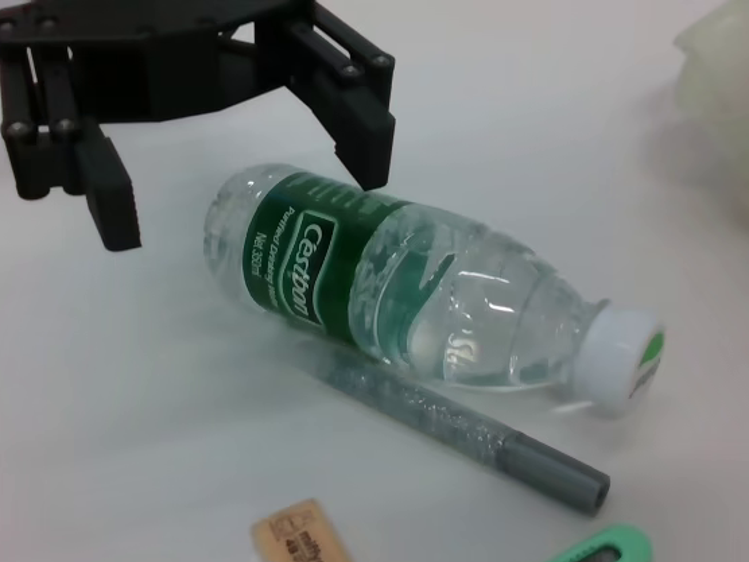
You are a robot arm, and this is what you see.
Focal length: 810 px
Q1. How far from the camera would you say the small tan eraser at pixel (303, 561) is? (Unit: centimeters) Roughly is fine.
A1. Approx. 24 cm.

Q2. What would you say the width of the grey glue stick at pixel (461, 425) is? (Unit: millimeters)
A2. Approx. 14 mm.

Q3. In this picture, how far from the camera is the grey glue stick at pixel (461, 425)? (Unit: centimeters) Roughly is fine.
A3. Approx. 27 cm.

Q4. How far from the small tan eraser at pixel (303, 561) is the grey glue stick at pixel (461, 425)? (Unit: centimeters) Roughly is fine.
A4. Approx. 7 cm.

